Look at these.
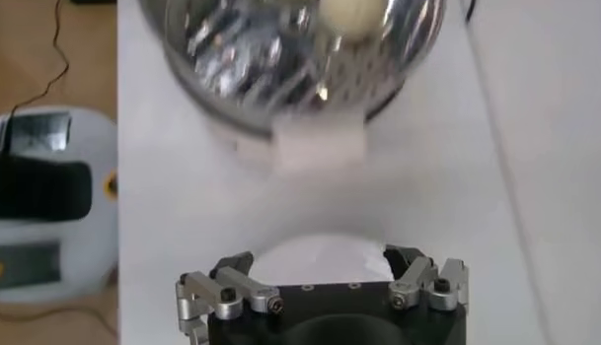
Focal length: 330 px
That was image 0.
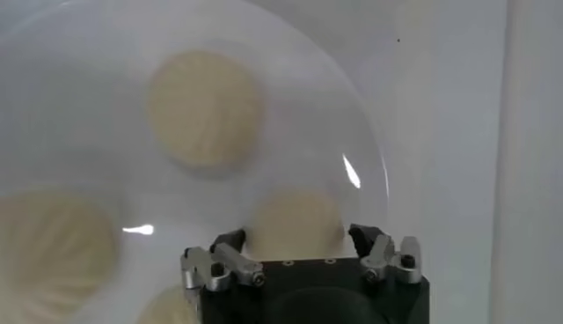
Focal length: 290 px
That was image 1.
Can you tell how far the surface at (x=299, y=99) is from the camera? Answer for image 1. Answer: 249 millimeters
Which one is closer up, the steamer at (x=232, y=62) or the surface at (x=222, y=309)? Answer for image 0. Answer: the surface at (x=222, y=309)
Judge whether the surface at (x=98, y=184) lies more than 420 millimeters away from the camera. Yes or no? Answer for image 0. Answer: yes
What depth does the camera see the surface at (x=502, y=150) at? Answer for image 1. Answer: 348 millimeters
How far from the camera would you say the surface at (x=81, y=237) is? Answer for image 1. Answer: 196 millimeters
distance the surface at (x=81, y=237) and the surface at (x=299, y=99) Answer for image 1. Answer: 193 millimeters
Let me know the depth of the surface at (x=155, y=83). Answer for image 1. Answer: 211 millimeters
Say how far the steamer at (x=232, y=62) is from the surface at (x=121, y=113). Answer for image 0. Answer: 237 millimeters
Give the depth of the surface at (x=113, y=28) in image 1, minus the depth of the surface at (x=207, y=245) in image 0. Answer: -258 millimeters
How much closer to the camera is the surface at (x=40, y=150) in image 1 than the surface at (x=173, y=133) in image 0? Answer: 305 millimeters
